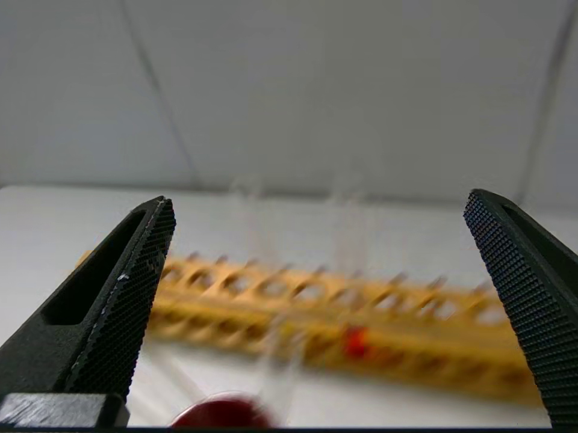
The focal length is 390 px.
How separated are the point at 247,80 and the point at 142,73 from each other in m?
0.127

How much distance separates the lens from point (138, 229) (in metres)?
0.103

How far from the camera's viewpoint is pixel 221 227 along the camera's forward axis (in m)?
0.496

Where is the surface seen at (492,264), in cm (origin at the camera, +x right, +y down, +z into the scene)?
(5.7, 1.4, 10.9)

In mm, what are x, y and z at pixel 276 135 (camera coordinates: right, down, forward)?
(-14, -92, 448)

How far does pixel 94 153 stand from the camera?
557 mm

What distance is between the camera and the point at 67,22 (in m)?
0.422

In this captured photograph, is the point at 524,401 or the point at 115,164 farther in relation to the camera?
the point at 115,164

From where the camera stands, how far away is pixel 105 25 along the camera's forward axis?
41.3cm

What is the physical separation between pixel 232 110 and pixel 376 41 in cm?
17.4

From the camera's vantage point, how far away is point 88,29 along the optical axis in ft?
1.379

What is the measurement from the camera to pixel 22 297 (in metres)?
0.456

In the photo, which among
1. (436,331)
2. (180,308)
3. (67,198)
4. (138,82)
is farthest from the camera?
(67,198)

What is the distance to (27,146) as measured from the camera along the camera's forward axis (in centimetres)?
58.3

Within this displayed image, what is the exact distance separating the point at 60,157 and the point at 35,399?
61.3cm

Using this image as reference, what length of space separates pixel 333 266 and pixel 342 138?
0.138 meters

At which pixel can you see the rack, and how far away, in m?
(322,300), 0.279 m

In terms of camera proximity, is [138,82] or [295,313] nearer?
[295,313]
